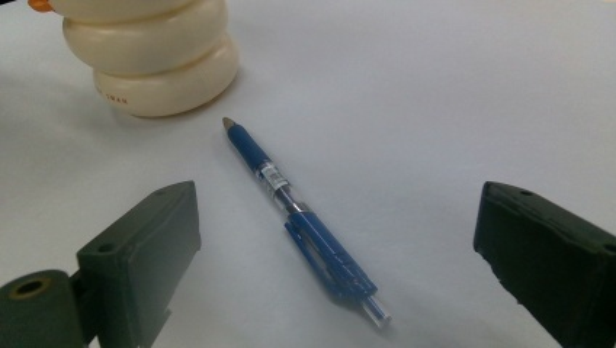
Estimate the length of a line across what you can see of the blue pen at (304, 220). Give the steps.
Physical size ≈ 1.5 cm
Edges: (289, 234), (314, 213)
Apparent size = √((314 − 289)² + (234 − 213)²) = 33 px
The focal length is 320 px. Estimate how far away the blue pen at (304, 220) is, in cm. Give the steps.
Depth = focal length × physical size ÷ apparent size = 320 × 1.5 ÷ 33 = 14.5 cm
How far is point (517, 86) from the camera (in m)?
0.211
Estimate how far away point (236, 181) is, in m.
0.173
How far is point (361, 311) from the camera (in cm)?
12.3
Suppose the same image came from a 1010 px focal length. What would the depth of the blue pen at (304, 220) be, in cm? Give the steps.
Depth = focal length × physical size ÷ apparent size = 1010 × 1.5 ÷ 33 = 45.9 cm
